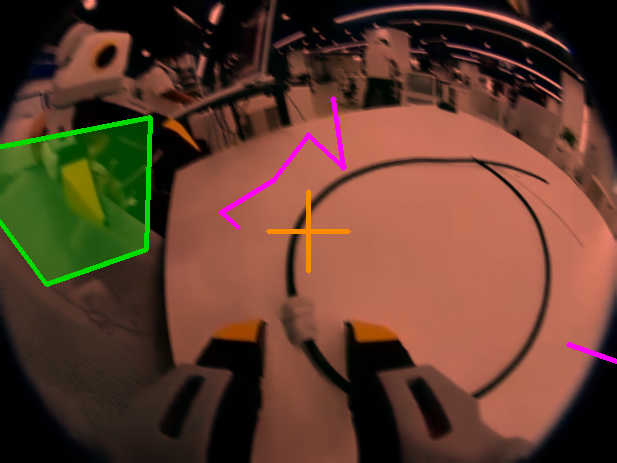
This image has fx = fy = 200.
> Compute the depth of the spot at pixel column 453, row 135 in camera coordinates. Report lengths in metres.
0.378 meters
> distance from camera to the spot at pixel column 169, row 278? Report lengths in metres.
0.184 meters
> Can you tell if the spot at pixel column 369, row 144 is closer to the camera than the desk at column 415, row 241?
no
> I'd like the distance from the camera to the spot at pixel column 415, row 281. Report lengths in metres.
0.147 meters
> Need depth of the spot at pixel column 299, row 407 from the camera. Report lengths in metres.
0.094 meters
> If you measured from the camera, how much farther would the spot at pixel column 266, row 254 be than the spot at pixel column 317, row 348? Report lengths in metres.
0.070 meters
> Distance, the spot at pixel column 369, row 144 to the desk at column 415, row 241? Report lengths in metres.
0.241 meters
